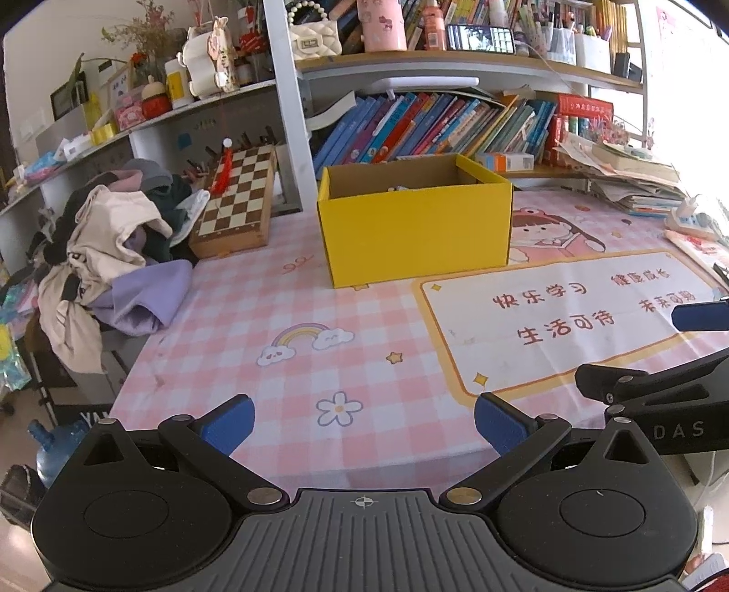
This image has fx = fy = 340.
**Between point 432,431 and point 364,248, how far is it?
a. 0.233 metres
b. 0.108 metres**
a

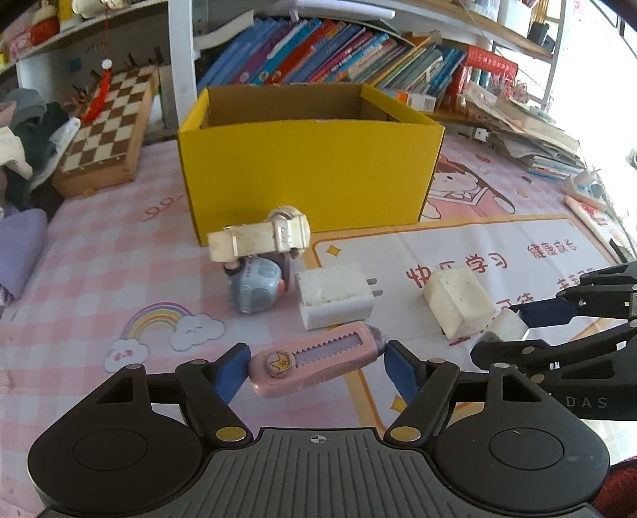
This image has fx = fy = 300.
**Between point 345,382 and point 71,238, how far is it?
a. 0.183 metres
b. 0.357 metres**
b

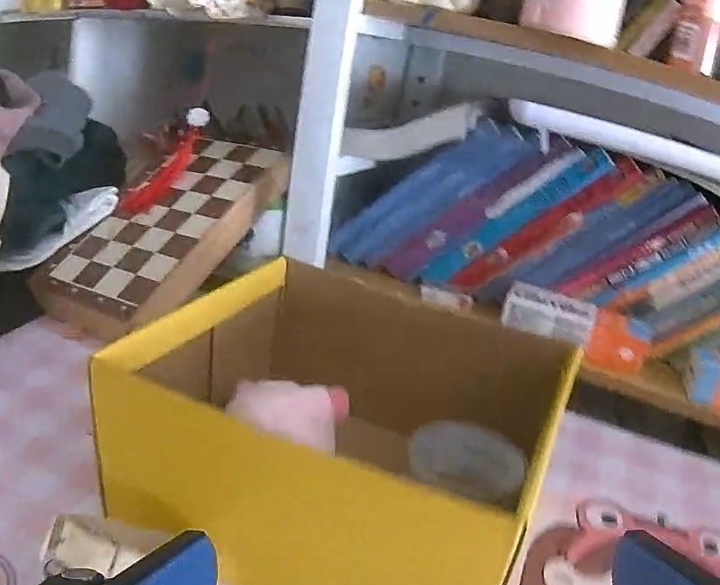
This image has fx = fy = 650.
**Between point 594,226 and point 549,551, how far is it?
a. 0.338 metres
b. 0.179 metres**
a

